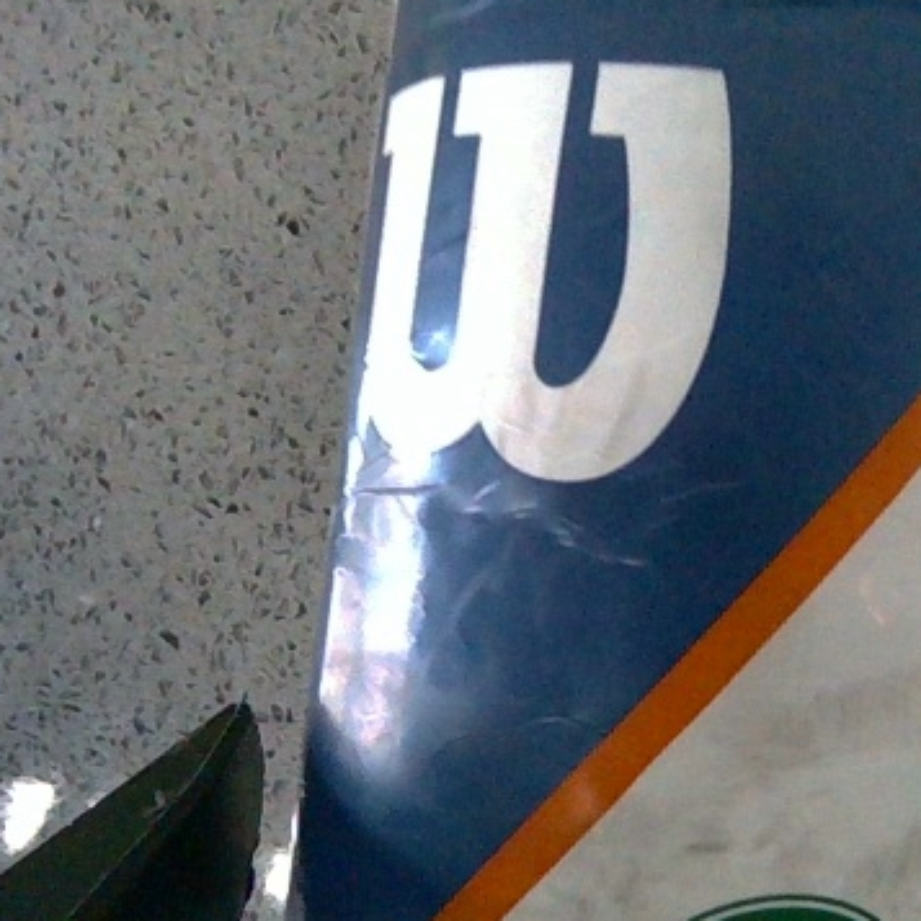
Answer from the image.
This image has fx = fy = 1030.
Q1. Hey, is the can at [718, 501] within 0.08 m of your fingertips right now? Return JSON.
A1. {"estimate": true}

